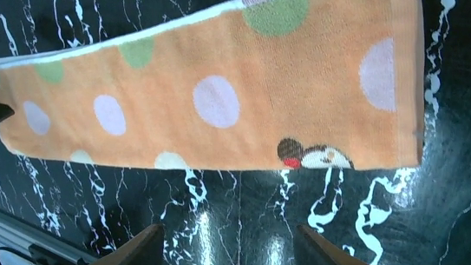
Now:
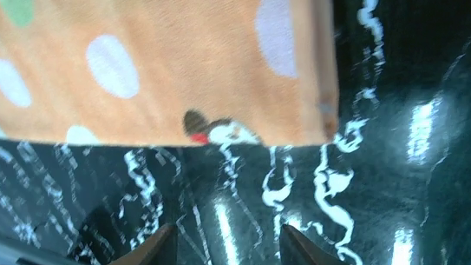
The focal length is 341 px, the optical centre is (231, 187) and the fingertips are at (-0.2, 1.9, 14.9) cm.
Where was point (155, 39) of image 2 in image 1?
[263, 79]
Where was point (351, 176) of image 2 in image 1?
[390, 212]
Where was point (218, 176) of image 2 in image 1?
[271, 196]
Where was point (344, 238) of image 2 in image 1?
[373, 262]
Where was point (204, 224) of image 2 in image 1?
[244, 235]
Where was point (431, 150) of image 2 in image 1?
[459, 202]
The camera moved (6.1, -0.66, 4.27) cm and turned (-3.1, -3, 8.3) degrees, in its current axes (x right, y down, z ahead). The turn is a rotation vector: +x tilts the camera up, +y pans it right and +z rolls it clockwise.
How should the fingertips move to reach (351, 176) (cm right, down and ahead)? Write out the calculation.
Same point in image 1: (390, 212)
Lens distortion: small
Without the rotation = (390, 212) rotated by (3.1, 3, -8.3) degrees = (413, 169)
Parallax in x = 413 - 351 = 62 px
Pixels from centre = 413 - 231 = 182 px
Depth = (focal length * move right - pixels from centre * move ahead) / parallax = (341 * 6.1 - 182 * 4.27) / 62 = (2080.1 - 777.14) / 62 = 1302.96 / 62 = 21.0 cm
Right of the camera = (x - centre x) * depth / focal length = (351 - 231) * 21.0 / 341 = 7.4 cm
Down from the camera = (y - centre y) * depth / focal length = (176 - 187) * 21.0 / 341 = -0.7 cm
From the fingertips = (right, down, depth) - fingertips = (7.4, -0.7, 21.0) - (-0.2, 1.9, 14.9) = (7.6, -2.6, 6.1) cm
If I closed now, would that point be between the fingertips? no
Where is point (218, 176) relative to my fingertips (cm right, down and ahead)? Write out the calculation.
Same point in image 1: (271, 196)
Lens distortion: small
Without the rotation = (271, 196) rotated by (3.1, 3, -8.3) degrees = (289, 170)
Parallax in x = 289 - 218 = 71 px
Pixels from centre = 289 - 231 = 58 px
Depth = (focal length * move right - pixels from centre * move ahead) / parallax = (341 * 6.1 - 58 * 4.27) / 71 = (2080.1 - 247.66) / 71 = 1832.44 / 71 = 25.8 cm
Right of the camera = (x - centre x) * depth / focal length = (218 - 231) * 25.8 / 341 = -1.0 cm
Down from the camera = (y - centre y) * depth / focal length = (176 - 187) * 25.8 / 341 = -0.8 cm
From the fingertips = (right, down, depth) - fingertips = (-1.0, -0.8, 25.8) - (-0.2, 1.9, 14.9) = (-0.8, -2.7, 10.9) cm
If I closed now, would that point be between the fingertips? no
